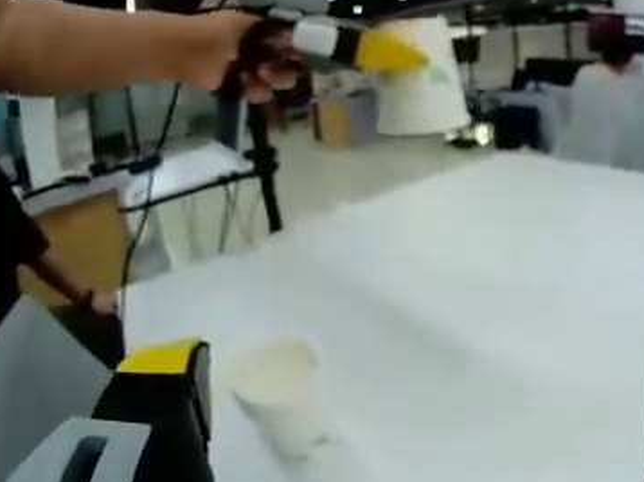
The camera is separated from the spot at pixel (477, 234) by 641 mm.
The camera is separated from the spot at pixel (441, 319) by 448 mm.
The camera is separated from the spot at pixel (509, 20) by 4496 mm.
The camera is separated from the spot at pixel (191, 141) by 6093 mm.
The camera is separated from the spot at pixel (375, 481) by 267 mm.
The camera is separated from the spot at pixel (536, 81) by 4048 mm.
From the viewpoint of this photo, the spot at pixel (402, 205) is 838 mm away.
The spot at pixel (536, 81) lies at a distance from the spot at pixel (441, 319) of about 4929 mm.
